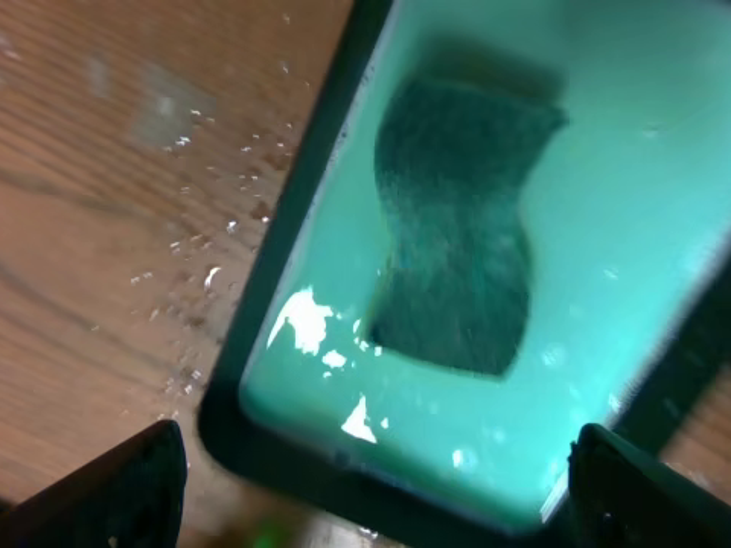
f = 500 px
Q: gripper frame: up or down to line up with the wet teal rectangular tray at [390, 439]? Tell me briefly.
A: The gripper should go down.
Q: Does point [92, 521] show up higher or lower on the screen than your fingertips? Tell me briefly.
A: In the picture, point [92, 521] appears lower than the fingertips.
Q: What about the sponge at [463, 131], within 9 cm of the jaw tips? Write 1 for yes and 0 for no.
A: 0
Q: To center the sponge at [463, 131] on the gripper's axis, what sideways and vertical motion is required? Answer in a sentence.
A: It's 3.6 cm to the right and 3.5 cm up in the gripper's frame.
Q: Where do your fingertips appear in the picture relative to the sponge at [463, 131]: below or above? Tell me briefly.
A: The fingertips appear below the sponge at [463, 131] in the picture.
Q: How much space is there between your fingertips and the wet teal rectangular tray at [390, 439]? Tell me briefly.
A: Close to 16.4 cm.
